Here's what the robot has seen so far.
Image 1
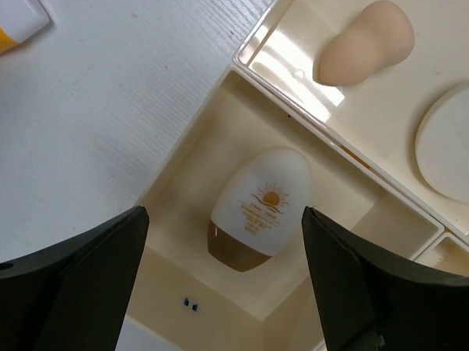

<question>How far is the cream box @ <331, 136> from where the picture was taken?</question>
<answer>The camera is 158 millimeters from the cream box @ <331, 136>.</answer>
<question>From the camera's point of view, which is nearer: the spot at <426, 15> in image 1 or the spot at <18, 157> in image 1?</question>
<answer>Should be the spot at <426, 15> in image 1.</answer>
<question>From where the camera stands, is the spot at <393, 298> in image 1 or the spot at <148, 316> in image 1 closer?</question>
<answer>The spot at <393, 298> in image 1 is nearer.</answer>
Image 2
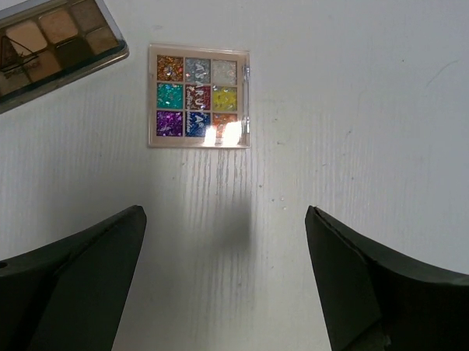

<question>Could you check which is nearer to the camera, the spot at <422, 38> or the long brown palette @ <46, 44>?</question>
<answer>The long brown palette @ <46, 44>, I think.</answer>
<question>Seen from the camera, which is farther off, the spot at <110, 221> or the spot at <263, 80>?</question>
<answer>The spot at <263, 80> sits farther back.</answer>
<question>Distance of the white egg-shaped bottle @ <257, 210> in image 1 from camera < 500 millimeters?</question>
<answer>yes</answer>
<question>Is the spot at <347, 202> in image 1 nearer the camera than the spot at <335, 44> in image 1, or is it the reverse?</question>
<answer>The spot at <335, 44> in image 1 is in front.</answer>
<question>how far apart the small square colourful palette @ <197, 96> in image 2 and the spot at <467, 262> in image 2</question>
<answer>Somewhere around 270 millimeters.</answer>
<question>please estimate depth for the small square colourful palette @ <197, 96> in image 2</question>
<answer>Roughly 215 millimeters.</answer>
